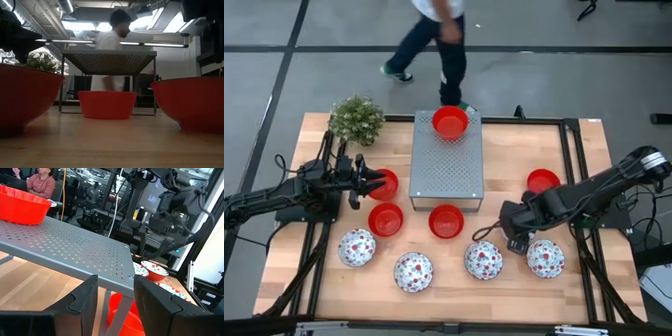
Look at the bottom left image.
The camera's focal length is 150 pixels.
depth of the red bowl near x=134, y=322 ... 34.2 centimeters
the surface at x=111, y=183 vs the surface at x=163, y=272 nearer ... The surface at x=163, y=272
the surface at x=45, y=251 depth (from camera) ... 20.2 centimeters
